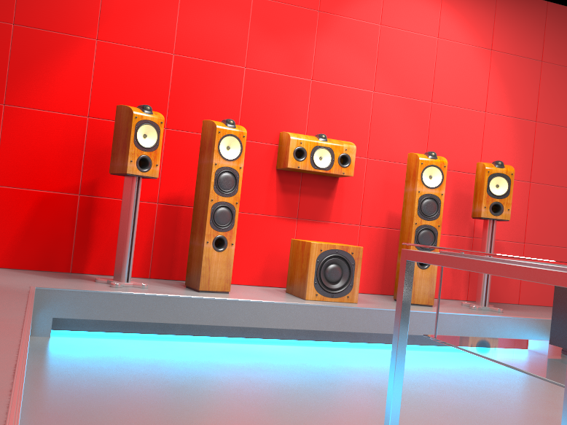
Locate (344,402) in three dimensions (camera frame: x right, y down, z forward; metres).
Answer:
(0.25, 0.78, 2.67)

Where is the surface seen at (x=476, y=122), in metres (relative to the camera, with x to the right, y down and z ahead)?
(1.53, -0.71, 5.12)

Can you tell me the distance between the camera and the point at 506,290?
17.2ft

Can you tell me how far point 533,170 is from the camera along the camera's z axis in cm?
532

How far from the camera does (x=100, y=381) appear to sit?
2.58m

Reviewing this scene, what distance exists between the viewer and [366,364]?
3.48m

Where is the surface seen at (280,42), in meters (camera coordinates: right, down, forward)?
(-0.02, -1.20, 4.54)

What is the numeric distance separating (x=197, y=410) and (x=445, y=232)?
10.4 feet

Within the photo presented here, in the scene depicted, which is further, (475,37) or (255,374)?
(475,37)

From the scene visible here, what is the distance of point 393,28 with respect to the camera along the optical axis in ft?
15.9

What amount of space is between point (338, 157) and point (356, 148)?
162 millimetres

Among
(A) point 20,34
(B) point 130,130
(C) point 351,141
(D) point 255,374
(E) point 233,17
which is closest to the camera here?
(D) point 255,374

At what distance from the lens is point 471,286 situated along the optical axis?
16.9 ft

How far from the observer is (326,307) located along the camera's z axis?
3.84m

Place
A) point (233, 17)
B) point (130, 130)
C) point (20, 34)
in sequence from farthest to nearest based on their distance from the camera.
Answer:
point (233, 17), point (20, 34), point (130, 130)

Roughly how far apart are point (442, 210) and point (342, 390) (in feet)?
6.25

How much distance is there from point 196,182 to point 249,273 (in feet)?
2.77

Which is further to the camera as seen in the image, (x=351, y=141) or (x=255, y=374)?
(x=351, y=141)

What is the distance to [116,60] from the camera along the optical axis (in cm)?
415

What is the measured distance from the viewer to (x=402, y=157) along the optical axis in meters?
4.90

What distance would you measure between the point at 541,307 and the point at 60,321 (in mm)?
3753

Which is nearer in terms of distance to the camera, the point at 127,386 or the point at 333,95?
the point at 127,386

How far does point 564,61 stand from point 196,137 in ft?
10.5
